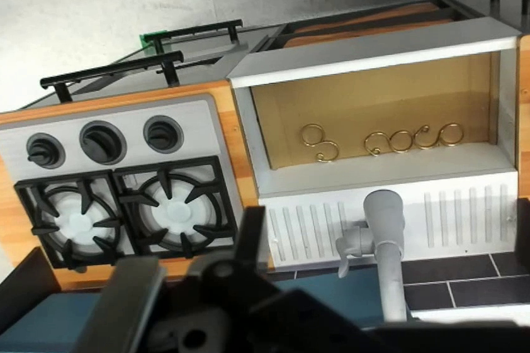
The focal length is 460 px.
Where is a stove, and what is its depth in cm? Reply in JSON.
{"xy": [106, 151], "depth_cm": 57.8}
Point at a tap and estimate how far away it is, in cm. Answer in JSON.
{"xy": [385, 228], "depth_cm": 59.5}
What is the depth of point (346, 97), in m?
0.656
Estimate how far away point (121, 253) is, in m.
0.639
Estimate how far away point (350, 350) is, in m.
0.079
